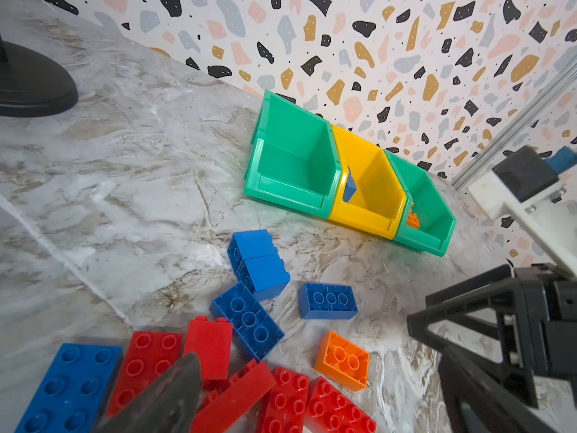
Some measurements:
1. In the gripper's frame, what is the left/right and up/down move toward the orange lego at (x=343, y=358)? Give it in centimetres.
right by 2.3 cm, down by 12.0 cm
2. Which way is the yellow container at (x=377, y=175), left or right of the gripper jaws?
right
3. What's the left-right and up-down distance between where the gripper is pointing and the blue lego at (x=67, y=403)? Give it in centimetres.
left by 14.3 cm, down by 5.7 cm
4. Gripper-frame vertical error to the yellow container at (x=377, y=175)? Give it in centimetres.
down by 4.0 cm
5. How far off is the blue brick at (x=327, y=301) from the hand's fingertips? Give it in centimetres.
approx. 16.8 cm
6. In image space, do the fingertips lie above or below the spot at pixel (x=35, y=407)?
above
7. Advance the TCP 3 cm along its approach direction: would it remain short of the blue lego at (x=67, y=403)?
no
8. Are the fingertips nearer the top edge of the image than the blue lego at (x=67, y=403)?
yes
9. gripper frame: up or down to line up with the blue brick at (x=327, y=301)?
down
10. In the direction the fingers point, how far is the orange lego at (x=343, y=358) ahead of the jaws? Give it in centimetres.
approx. 8.9 cm
